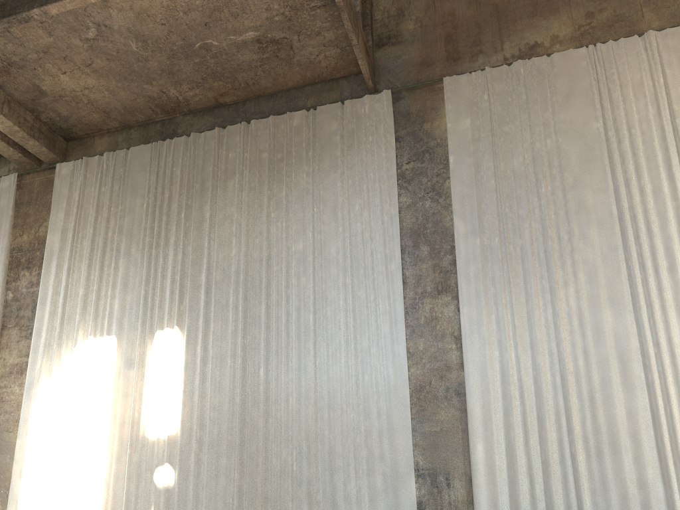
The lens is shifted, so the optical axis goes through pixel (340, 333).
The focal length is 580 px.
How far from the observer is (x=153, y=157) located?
1232 cm

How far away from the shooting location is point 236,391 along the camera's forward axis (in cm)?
1031

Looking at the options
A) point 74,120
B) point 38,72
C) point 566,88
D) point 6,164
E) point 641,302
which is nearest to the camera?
point 641,302

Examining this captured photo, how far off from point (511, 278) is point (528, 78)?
3.75 metres

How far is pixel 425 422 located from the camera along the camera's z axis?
930 cm

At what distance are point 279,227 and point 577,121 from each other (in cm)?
546

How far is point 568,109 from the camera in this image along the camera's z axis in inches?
389

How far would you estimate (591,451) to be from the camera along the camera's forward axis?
835 cm

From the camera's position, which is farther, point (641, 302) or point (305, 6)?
point (305, 6)

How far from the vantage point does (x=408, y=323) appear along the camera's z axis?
9846mm

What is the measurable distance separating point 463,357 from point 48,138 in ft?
33.8

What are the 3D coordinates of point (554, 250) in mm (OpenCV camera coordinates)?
(3395, -1330, 9252)

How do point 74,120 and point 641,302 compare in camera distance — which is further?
point 74,120

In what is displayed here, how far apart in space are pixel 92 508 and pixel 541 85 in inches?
428

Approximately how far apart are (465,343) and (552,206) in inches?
106

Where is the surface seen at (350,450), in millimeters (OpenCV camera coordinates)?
(165, 1866, 9337)

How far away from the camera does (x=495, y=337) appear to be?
9257mm

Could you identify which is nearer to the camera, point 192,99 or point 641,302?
point 641,302

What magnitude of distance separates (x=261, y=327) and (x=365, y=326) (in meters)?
1.94

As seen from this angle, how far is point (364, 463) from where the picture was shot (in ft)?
30.4

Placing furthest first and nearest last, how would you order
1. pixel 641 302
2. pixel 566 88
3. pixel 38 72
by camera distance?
pixel 38 72 > pixel 566 88 > pixel 641 302

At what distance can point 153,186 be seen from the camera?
39.6 feet

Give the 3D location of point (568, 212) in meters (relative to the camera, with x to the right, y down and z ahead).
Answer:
(3.68, -1.95, 9.38)
